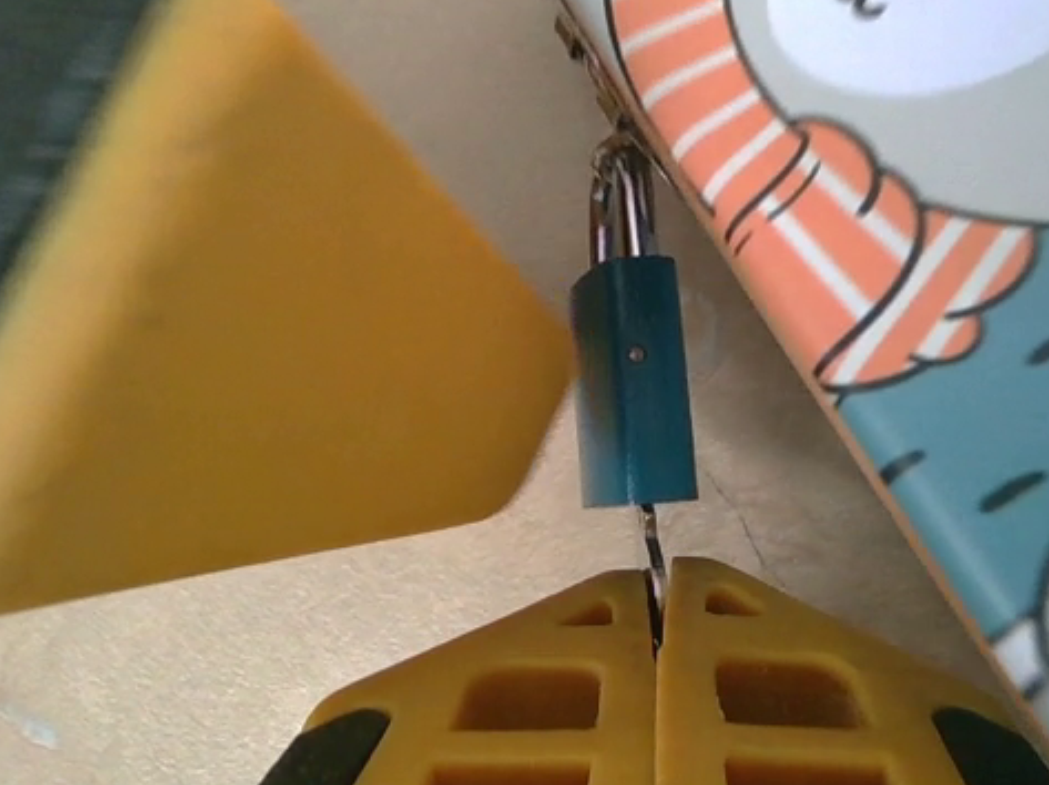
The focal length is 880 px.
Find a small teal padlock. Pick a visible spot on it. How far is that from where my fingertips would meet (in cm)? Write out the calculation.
Where the fingertips would meet: pixel (662, 609), depth ≈ 9.4 cm
Small teal padlock: pixel (633, 400), depth ≈ 8.4 cm
Ahead = object depth - fingertip depth = 8.4 - 9.4 = -1.0 cm
Right of the fingertips ≈ -0.3 cm
Down from the fingertips ≈ -2.4 cm
Distance = sqrt(ahead^2 + right^2 + down^2) = sqrt((-1.0)^2 + (-0.3)^2 + (-2.4)^2) = 2.6 cm
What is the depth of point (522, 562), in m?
0.129
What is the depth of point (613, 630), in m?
0.076
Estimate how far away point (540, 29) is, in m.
0.167
